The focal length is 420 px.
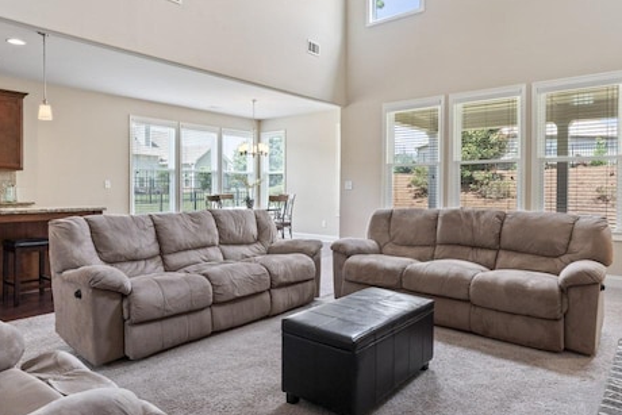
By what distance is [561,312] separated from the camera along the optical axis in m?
2.90

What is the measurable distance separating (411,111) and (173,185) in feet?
15.4

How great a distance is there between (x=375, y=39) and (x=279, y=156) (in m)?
3.61

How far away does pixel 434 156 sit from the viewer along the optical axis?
6182 mm

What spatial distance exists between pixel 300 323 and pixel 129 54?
12.2ft

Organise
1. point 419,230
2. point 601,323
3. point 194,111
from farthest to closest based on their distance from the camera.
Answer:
point 194,111, point 419,230, point 601,323

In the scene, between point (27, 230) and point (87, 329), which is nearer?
point (87, 329)

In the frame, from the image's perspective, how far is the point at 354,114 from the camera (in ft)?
23.1

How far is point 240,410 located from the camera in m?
2.22

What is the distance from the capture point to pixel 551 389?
2415 millimetres

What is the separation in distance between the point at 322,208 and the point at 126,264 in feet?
18.1

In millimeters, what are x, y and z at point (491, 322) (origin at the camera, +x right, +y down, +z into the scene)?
(1372, 869, 3177)

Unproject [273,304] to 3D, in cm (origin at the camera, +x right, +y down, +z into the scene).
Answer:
(-33, 86, 373)

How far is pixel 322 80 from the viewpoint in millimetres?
6661

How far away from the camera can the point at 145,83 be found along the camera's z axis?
6.14m

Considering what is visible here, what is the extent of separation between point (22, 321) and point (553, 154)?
5.99m

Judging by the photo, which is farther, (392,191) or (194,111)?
(194,111)

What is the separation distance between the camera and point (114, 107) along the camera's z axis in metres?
7.11

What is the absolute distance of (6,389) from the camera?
4.80 feet

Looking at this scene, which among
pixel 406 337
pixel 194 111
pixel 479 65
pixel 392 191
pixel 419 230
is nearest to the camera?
pixel 406 337

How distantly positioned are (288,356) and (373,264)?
1.73 metres

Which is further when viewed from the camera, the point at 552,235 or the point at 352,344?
the point at 552,235

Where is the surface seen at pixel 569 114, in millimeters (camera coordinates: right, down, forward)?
(3170, -1145, 5008)
